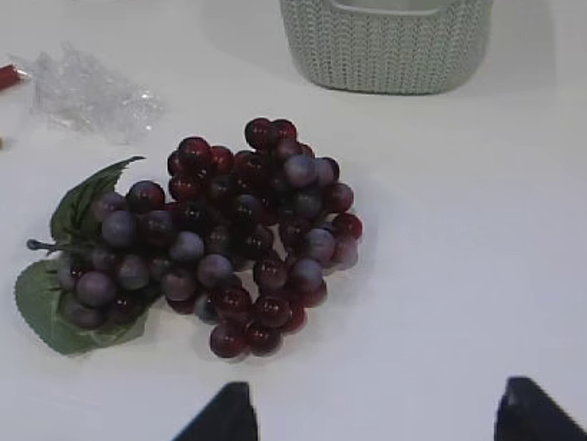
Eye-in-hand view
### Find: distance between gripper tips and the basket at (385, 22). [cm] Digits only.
37.0

